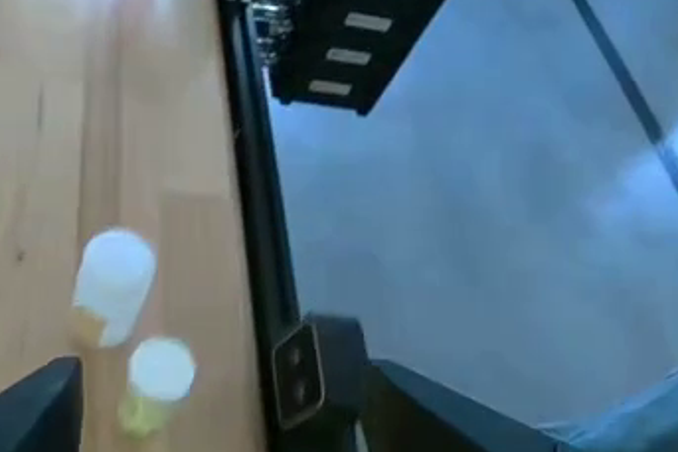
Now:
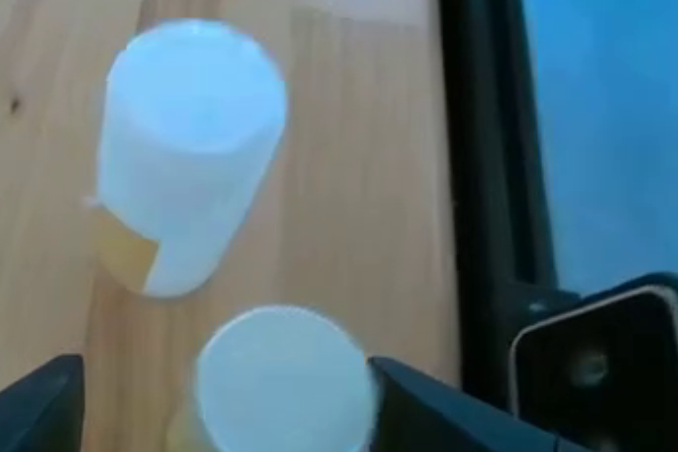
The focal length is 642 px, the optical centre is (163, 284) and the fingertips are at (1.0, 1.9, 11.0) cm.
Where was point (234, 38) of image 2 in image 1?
[133, 240]
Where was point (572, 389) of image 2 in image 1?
[290, 366]
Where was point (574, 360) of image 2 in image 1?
[291, 352]
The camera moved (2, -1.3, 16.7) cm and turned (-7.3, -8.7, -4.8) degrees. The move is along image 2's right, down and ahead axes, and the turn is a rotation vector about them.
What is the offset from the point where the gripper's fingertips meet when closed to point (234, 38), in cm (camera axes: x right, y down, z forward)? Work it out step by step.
In image 1: (133, 240)
Lens distortion: small
Without the rotation = (133, 240) rotated by (7.3, 8.7, 4.8) degrees = (238, 158)
Disparity in y = 158 − 38 = 120 px
Pixels from centre = 158 − 284 = -126 px
Depth = (focal length × move down − pixels from centre × move ahead) / disparity = (642 × (-1.3) − (-126) × 16.7) / 120 = (-834.6 − (-2104.2)) / 120 = 1269.6 / 120 = 10.6 cm
Right of the camera = (x − centre x) × depth / focal length = (234 − 163) × 10.6 / 642 = 1.2 cm
Down from the camera = (y − centre y) × depth / focal length = (38 − 284) × 10.6 / 642 = -4.1 cm
From the fingertips = (right, down, depth) − fingertips = (1.2, -4.1, 10.6) − (1.0, 1.9, 11.0) = (0.2, -6.0, -0.4) cm
Would closing now pinch that exact spot? no
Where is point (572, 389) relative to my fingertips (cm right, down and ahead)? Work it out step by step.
In image 1: (290, 366)
Lens distortion: small
Without the rotation = (290, 366) rotated by (7.3, 8.7, 4.8) degrees = (389, 300)
Disparity in x = 389 − 572 = -183 px
Pixels from centre = 389 − 163 = 226 px
Depth = (focal length × move right − pixels from centre × move ahead) / disparity = (642 × 2 − 226 × 16.7) / (-183) = (1284 − 3774.2) / (-183) = -2490.2 / (-183) = 13.6 cm
Right of the camera ≈ 8.8 cm
Down from the camera ≈ 2.3 cm
From the fingertips = (right, down, depth) − fingertips = (8.8, 2.3, 13.6) − (1.0, 1.9, 11.0) = (7.8, 0.4, 2.6) cm
Would closing now pinch that exact spot? no
